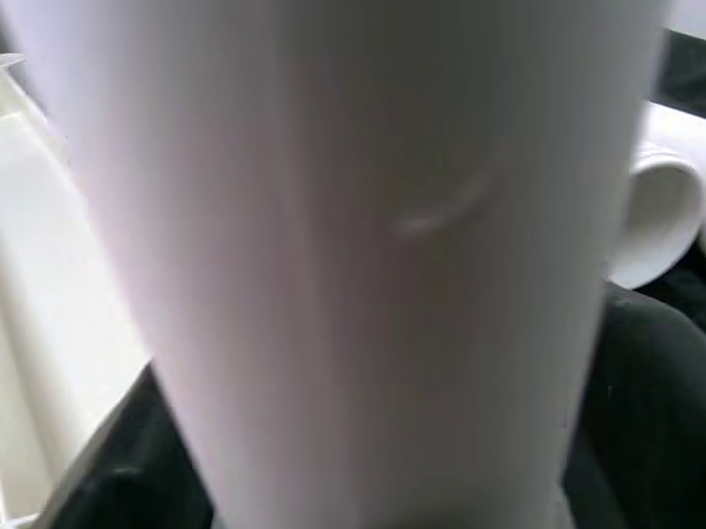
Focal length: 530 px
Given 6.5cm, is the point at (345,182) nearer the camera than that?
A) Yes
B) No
A)
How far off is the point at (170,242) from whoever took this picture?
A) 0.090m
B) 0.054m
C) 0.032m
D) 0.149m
B)
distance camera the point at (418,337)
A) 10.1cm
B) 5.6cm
B)
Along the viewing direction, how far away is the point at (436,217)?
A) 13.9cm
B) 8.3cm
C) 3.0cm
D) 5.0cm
D)
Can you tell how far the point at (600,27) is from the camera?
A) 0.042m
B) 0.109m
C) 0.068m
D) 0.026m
C)
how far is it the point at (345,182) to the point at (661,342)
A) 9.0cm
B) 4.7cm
B)
